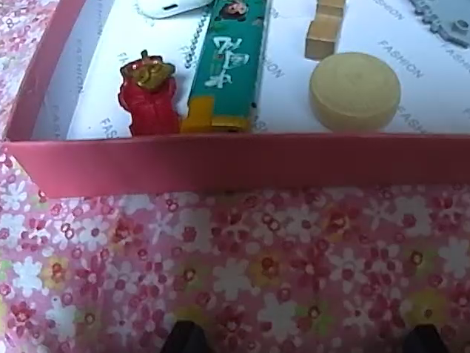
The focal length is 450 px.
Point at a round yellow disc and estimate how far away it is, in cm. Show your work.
Location: (355, 93)
Edges: (309, 92), (400, 92)
Span in pixels = 400 - 309 = 91 px
Real span ~ 3.1 cm
Depth = focal length * real span / span in pixels = 450 * 3.1 / 91 = 15.3 cm
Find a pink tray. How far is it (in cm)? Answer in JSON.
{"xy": [248, 161], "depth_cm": 12.4}
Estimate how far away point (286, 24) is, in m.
0.175
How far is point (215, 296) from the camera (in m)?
0.124
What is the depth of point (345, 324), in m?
0.121
